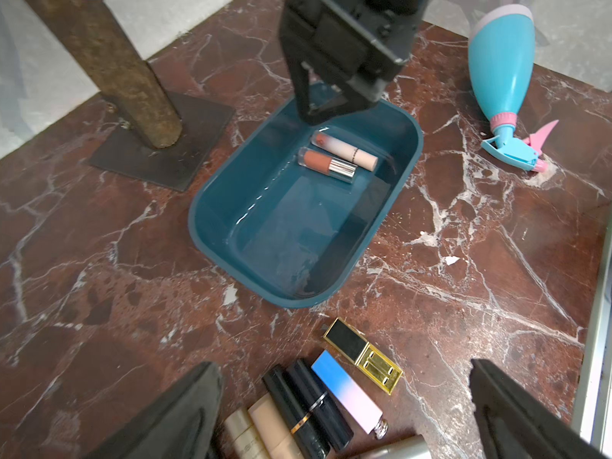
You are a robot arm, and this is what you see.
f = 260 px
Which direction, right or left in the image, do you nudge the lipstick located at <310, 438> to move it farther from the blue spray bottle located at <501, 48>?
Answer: left
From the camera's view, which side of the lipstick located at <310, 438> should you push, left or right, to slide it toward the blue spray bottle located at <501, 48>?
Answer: left
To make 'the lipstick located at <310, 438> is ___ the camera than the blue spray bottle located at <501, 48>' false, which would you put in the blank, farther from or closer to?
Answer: farther from
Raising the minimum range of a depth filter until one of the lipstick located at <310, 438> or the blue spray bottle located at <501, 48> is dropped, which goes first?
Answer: the lipstick
